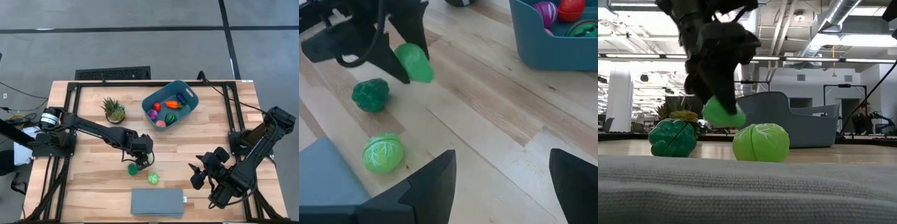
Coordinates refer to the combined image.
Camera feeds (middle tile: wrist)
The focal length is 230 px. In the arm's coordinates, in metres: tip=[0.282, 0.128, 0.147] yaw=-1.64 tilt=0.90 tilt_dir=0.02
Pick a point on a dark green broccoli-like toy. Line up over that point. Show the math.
Dark green broccoli-like toy: pixel (370, 94)
Going straight down, the gripper lands at: (507, 211)
Error right in the picture ≈ -0.189 m
Error up in the picture ≈ 0.155 m
Picture right, in the arm's axes = (cos(yaw), sin(yaw)) = (cos(-1.64), sin(-1.64)) = (-0.069, -0.998)
Picture up, in the arm's axes = (-sin(yaw), cos(yaw)) = (0.998, -0.069)
Move = error right × picture right + error up × picture up = -0.189 × (-0.069, -0.998) + 0.155 × (0.998, -0.069) = (0.168, 0.178) m
Goal = tip + move = (0.282, 0.128) + (0.168, 0.178) = (0.450, 0.306) m
Distance to move = √(0.168² + 0.178²) = 0.245 m
Lined up already (within 0.02 m)? 0.245 ≥ 0.02, so no
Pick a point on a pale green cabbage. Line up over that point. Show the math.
Pale green cabbage: pixel (382, 153)
Going straight down, the gripper lands at: (507, 211)
Error right in the picture ≈ -0.146 m
Error up in the picture ≈ 0.061 m
Picture right, in the arm's axes = (cos(yaw), sin(yaw)) = (cos(-1.64), sin(-1.64)) = (-0.069, -0.998)
Picture up, in the arm's axes = (-sin(yaw), cos(yaw)) = (0.998, -0.069)
Move = error right × picture right + error up × picture up = -0.146 × (-0.069, -0.998) + 0.061 × (0.998, -0.069) = (0.071, 0.141) m
Goal = tip + move = (0.282, 0.128) + (0.071, 0.141) = (0.353, 0.269) m
Distance to move = √(0.071² + 0.141²) = 0.158 m
Lined up already (within 0.02 m)? 0.158 ≥ 0.02, so no
